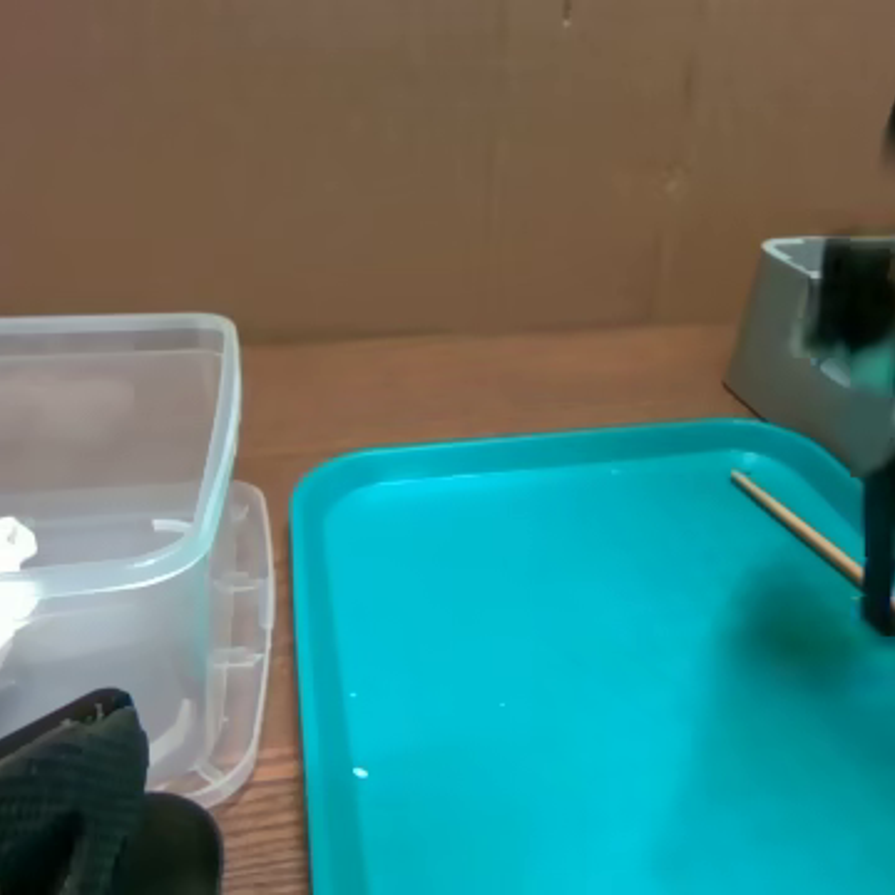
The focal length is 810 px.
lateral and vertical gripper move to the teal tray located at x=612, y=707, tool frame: 1 inch right / 6 inches down.
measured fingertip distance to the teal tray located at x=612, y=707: 9 inches.
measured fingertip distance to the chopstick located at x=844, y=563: 13 inches.
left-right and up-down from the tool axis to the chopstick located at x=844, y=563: 6 inches right / 6 inches down.
